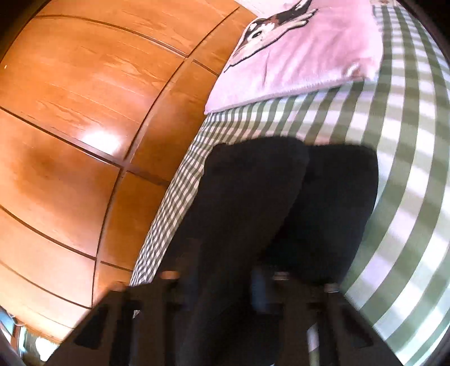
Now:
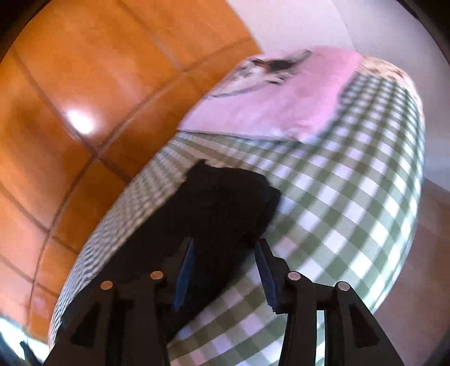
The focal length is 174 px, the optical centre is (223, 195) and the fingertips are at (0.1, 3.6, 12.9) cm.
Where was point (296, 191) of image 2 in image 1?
[385, 142]
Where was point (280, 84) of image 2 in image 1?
[305, 25]
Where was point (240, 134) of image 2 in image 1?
[283, 92]
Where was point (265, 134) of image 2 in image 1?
[317, 82]
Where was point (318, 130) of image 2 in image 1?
[379, 62]
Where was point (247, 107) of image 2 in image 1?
[280, 58]
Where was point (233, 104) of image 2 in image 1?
[259, 62]
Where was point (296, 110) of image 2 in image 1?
[347, 41]
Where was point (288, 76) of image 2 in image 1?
[308, 16]
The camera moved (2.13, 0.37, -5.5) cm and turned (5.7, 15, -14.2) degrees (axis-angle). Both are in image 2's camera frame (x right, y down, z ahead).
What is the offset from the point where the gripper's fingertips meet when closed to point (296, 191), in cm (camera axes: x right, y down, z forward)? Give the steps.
In image 1: (385, 142)
Lens distortion: too large to triangulate
Estimated depth ≈ 15.0 cm
Right of the camera ≈ 6.7 cm
Down from the camera ≈ -0.3 cm
From the fingertips = (right, down, depth) - fingertips = (6.7, -0.3, 15.0) - (0.1, 3.6, 12.9) = (6.6, -3.9, 2.1) cm
Between the fingers? no
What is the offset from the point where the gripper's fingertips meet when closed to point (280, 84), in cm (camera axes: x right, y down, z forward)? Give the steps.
In image 1: (305, 25)
Lens distortion: too large to triangulate
Estimated depth ≈ 20.0 cm
Right of the camera ≈ 8.0 cm
Down from the camera ≈ -15.7 cm
From the fingertips = (right, down, depth) - fingertips = (8.0, -15.7, 20.0) - (0.1, 3.6, 12.9) = (7.9, -19.3, 7.1) cm
Between the fingers? no
